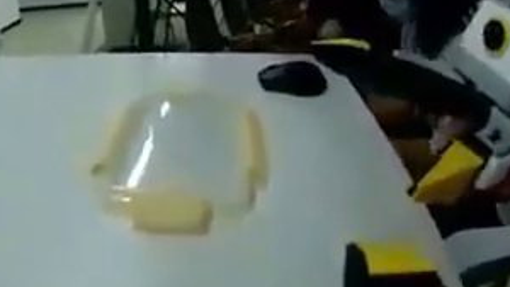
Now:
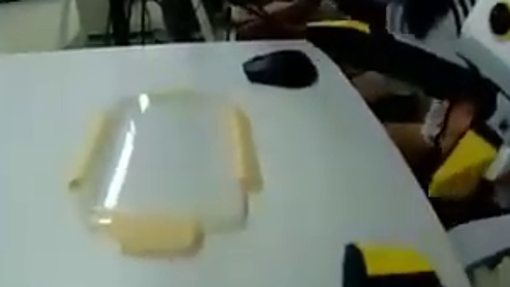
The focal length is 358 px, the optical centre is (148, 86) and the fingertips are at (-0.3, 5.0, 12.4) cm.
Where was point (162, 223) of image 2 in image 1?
[175, 202]
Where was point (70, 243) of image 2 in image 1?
[85, 221]
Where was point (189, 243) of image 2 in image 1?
[198, 225]
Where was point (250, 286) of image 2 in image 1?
[252, 263]
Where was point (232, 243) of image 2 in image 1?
[237, 226]
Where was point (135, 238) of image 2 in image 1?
[147, 217]
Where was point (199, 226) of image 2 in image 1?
[209, 210]
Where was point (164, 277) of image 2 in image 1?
[174, 254]
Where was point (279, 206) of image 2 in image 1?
[285, 197]
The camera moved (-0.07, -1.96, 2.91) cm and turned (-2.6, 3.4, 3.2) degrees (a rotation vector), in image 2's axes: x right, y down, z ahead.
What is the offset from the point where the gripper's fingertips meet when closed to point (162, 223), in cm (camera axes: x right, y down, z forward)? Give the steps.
Match in image 1: (175, 202)
Lens distortion: small
Corrected for the turn = (175, 202) rotated by (2.6, -3.4, -3.2) degrees = (159, 183)
Parallax in y = 183 - 223 = -40 px
Pixels from centre = 183 - 86 = 97 px
Depth = (focal length * move down - pixels from centre * move ahead) / parallax = (358 * (-1.96) - 97 * 2.91) / (-40) = (-701.68 - 282.27) / (-40) = -983.95 / (-40) = 24.6 cm
Right of the camera ≈ 1.0 cm
Down from the camera ≈ 9.9 cm
Offset = (right, down, depth) - fingertips = (1.0, 9.9, 24.6) - (-0.3, 5.0, 12.4) = (1.3, 4.9, 12.2) cm
Between the fingers? no
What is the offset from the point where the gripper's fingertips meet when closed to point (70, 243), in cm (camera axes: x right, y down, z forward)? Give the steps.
Match in image 1: (85, 221)
Lens distortion: too large to triangulate
Estimated depth ≈ 25.1 cm
Right of the camera ≈ -6.0 cm
Down from the camera ≈ 12.0 cm
Offset = (right, down, depth) - fingertips = (-6.0, 12.0, 25.1) - (-0.3, 5.0, 12.4) = (-5.7, 7.0, 12.7) cm
Between the fingers? no
